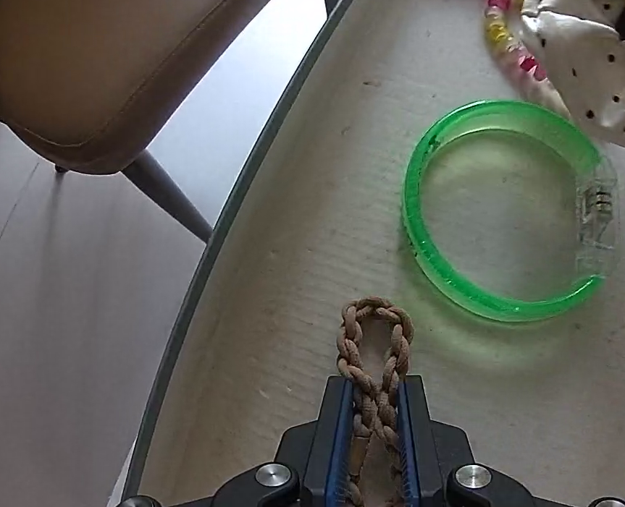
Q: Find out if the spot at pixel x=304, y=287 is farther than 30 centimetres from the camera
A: No
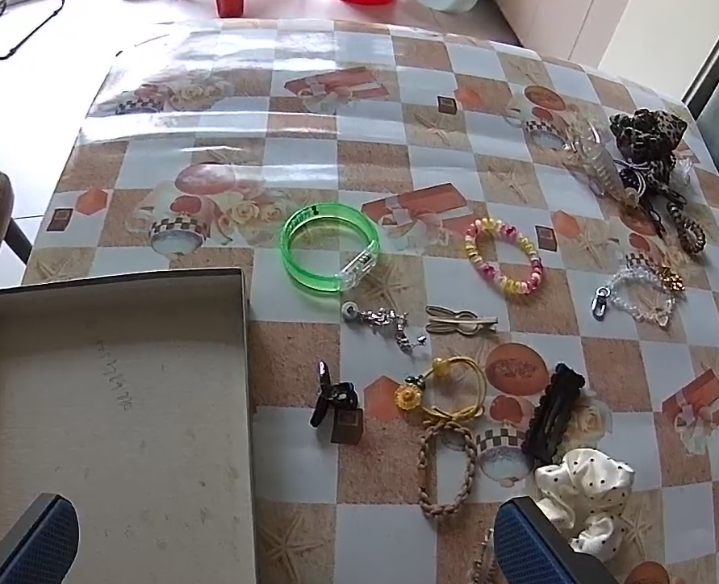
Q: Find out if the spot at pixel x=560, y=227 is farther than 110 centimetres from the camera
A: No
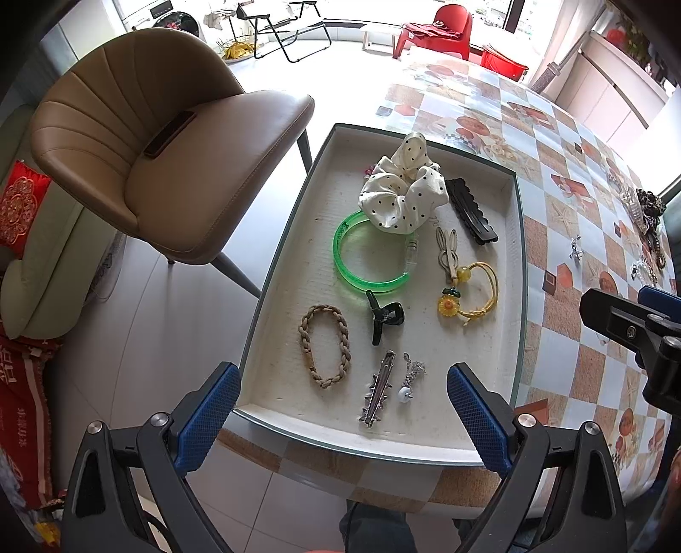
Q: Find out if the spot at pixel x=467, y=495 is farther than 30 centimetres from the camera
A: No
